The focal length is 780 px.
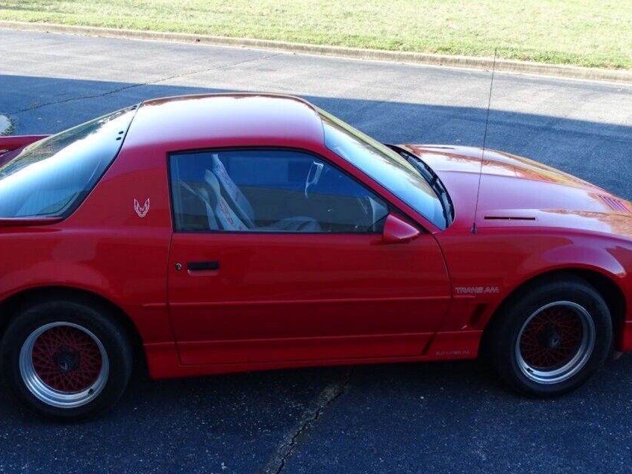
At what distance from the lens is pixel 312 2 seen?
25231 millimetres

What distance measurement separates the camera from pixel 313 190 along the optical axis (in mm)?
3602

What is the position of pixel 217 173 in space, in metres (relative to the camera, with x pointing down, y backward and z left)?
(-0.29, -3.57, 0.45)

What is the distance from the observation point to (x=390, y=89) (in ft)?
38.4

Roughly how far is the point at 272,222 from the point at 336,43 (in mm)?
12228

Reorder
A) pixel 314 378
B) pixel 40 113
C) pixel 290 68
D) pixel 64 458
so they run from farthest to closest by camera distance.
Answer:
pixel 290 68 → pixel 40 113 → pixel 314 378 → pixel 64 458

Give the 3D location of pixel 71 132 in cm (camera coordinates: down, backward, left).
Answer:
(-58, -429, 136)

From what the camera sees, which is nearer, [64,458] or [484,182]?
[64,458]

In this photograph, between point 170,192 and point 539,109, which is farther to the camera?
point 539,109

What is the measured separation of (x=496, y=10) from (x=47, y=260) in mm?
22302

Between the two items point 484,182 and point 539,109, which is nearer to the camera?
point 484,182

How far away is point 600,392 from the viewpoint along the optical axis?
3.92 m

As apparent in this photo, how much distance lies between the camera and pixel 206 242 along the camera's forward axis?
11.3 ft

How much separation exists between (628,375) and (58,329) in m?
2.87

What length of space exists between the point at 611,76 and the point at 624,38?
16.9ft

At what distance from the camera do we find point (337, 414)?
3668 mm

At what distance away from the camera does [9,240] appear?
3373 mm

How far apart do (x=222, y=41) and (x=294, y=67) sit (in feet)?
9.62

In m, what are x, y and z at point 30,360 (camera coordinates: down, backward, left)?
(0.57, -3.50, 1.31)

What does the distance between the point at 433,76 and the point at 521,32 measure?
21.2 ft

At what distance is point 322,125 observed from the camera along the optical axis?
13.0 feet

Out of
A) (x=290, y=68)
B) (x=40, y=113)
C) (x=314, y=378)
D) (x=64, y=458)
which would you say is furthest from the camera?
(x=290, y=68)

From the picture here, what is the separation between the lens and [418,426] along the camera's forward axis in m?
3.59
